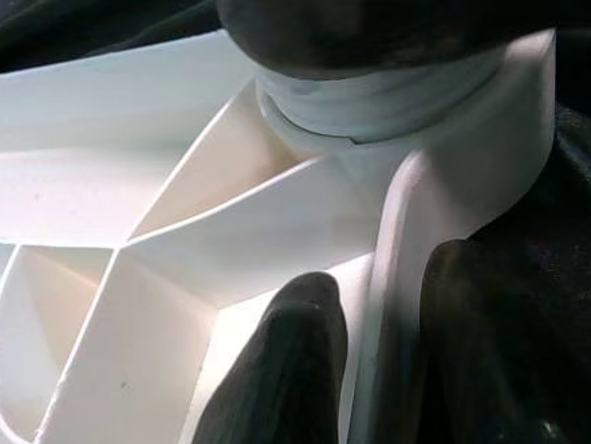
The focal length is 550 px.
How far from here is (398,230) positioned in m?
0.09

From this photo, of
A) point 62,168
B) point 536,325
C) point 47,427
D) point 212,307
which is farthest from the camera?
point 62,168

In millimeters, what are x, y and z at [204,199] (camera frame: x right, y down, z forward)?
(-21, -5, 130)

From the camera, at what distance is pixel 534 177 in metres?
0.10

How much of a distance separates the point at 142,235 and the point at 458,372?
0.09 meters

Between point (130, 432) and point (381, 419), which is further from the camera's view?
point (130, 432)

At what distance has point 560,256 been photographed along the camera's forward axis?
92 millimetres

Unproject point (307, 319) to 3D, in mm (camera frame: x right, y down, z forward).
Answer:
(2, 13, 75)

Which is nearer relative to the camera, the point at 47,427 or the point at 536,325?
the point at 536,325

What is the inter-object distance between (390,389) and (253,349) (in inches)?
0.87

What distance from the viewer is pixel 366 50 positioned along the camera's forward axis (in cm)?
5.8

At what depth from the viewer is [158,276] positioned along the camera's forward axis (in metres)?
0.13

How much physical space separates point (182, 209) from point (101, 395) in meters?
0.04

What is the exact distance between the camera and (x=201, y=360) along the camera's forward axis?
0.420ft

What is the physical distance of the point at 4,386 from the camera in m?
0.12

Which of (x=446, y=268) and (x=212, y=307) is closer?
(x=446, y=268)

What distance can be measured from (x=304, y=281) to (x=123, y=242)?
2.05 inches

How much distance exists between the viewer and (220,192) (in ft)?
0.42

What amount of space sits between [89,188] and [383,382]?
0.17 metres

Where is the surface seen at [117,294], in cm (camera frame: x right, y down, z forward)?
(-3.7, 1.5, 11.5)

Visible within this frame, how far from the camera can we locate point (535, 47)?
8.8cm

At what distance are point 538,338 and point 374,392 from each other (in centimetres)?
2.3

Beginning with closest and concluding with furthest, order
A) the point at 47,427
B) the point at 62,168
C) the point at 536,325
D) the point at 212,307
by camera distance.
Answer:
the point at 536,325
the point at 47,427
the point at 212,307
the point at 62,168
